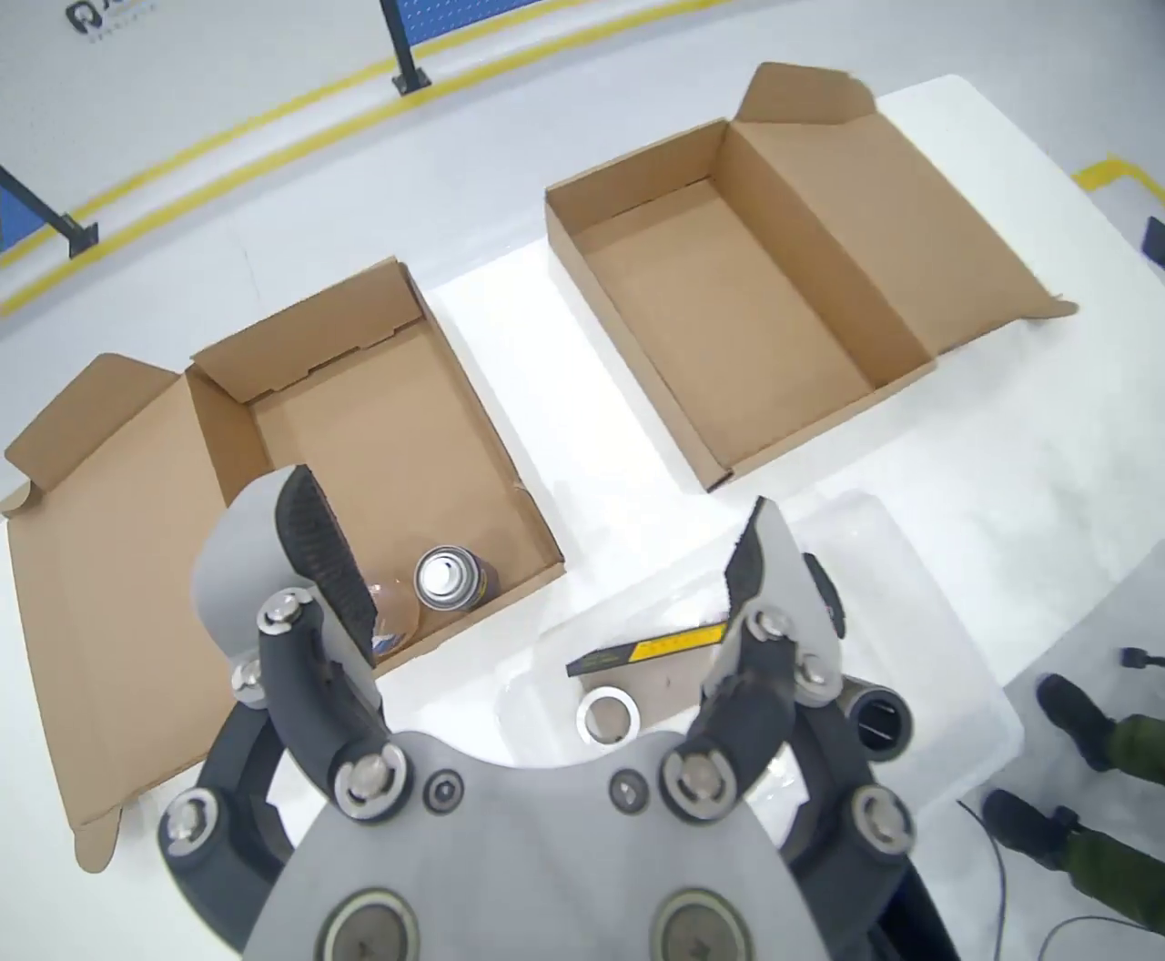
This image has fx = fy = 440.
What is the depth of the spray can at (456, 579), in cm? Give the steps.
Actual size ≈ 4.3 cm
Edge pixels: (456, 546), (456, 612)
Size in the image = 612 - 546 = 66 px
Depth = focal length · actual size / size in the image = 440 · 4.3 / 66 = 28.7 cm
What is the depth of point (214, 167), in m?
1.630
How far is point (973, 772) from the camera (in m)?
0.252
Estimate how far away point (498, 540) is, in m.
0.391
